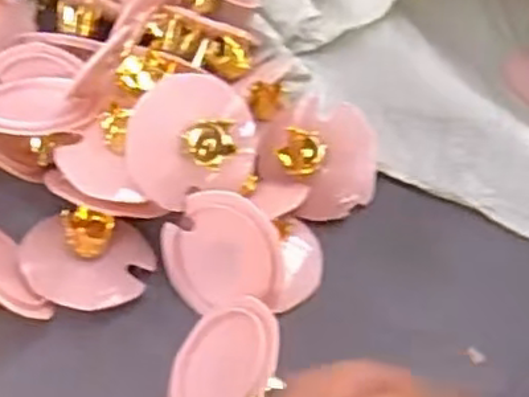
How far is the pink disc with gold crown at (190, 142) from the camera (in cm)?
44.6
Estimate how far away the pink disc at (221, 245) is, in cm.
44.7
